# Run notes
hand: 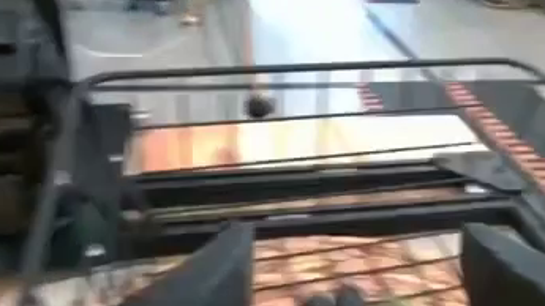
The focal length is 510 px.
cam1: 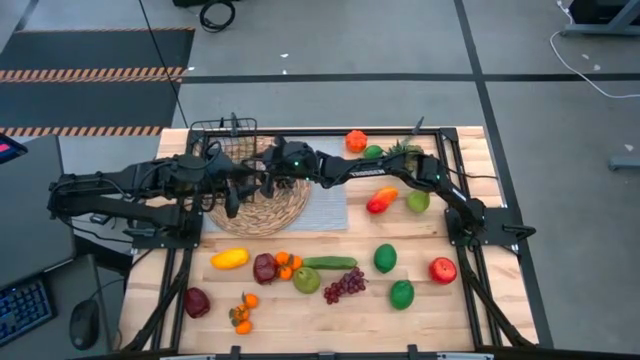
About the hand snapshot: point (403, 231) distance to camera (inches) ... 14.9
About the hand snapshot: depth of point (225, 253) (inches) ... 3.5
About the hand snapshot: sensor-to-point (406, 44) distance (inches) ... 121.5
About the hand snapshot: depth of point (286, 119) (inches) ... 21.1
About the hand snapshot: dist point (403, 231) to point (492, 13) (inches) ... 152.3
